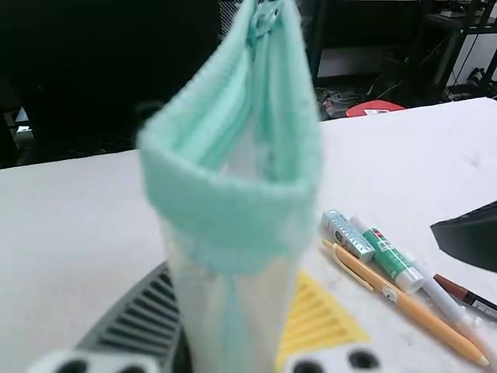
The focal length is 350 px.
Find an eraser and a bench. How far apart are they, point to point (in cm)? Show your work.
Eraser: pixel (347, 235), depth ~ 32.2 cm
Bench: pixel (78, 234), depth ~ 32.5 cm
Offset across the image ~ 24.7 cm
Depth offset = 32.5 - 32.2 = 0.3 cm
Total distance = sqrt(offset across the image**2 + depth offset**2) = sqrt(24.7**2 + 0.3**2) = 24.7 cm
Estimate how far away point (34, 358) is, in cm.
23.3
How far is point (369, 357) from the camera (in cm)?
8.1
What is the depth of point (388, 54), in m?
2.60
